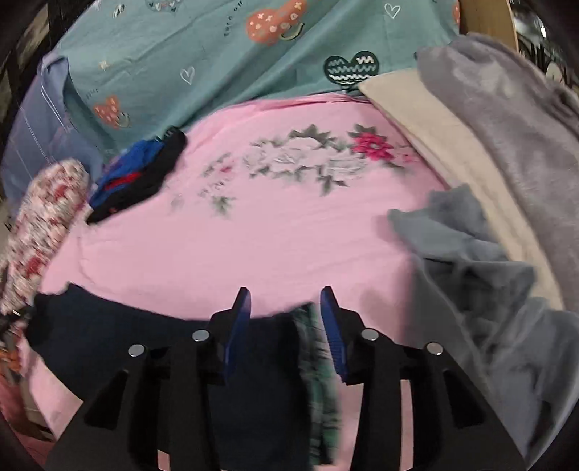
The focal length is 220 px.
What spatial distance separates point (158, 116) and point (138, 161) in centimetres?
22.5

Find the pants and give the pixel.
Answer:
(120, 323)

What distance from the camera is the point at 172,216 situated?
1.089 ft

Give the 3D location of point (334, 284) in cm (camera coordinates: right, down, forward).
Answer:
(4.1, 4.5, 19.7)

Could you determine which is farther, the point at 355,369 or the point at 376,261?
the point at 376,261

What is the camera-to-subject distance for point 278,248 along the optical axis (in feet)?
0.790

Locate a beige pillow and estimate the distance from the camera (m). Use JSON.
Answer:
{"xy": [434, 127], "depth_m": 0.225}

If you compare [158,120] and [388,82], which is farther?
[158,120]

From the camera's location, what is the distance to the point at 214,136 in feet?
1.549

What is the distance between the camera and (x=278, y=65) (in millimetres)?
447

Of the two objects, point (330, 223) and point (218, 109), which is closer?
point (330, 223)

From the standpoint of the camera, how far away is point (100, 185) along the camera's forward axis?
1.337 feet

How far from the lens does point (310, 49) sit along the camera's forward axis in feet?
1.364

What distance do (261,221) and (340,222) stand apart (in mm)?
96

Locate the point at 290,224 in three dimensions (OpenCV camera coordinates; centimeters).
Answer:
(0.2, -1.3, 26.1)

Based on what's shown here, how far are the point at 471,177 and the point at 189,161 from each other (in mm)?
502

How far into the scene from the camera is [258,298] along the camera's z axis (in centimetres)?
20.4

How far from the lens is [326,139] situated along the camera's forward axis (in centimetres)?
36.9

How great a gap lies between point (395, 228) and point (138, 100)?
28.85 inches
